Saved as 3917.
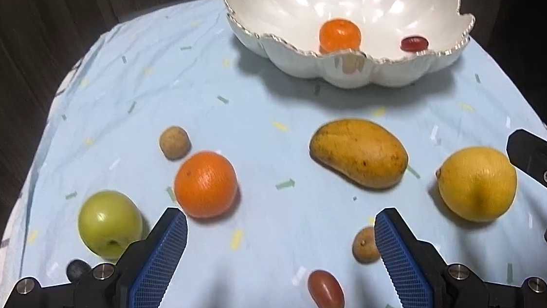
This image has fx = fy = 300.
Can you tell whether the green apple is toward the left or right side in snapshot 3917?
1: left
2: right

1

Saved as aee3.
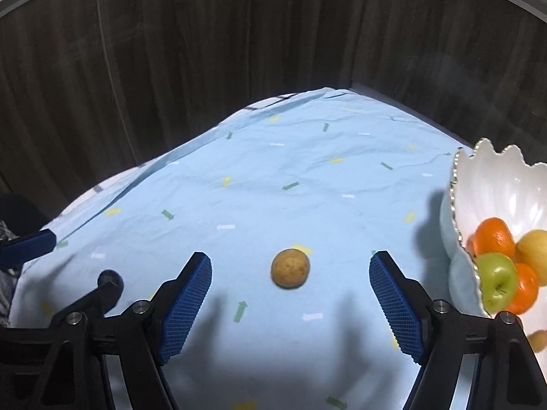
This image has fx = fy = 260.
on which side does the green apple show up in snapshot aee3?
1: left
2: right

2

